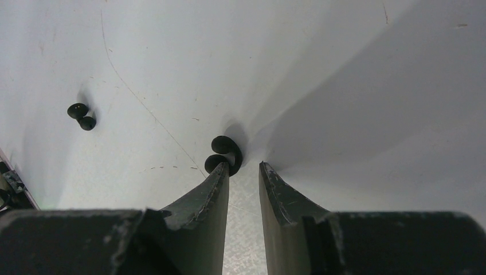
Prompt: Because of the tiny black earbud near (78, 110), which side of the frame is the safe lane, left or right?
A) right
B) left
Response: A

Prompt: After a quarter turn clockwise, is the glossy black earbud near (223, 145) below or above the tiny black earbud near (78, 110)?
A) above
B) below
Response: B

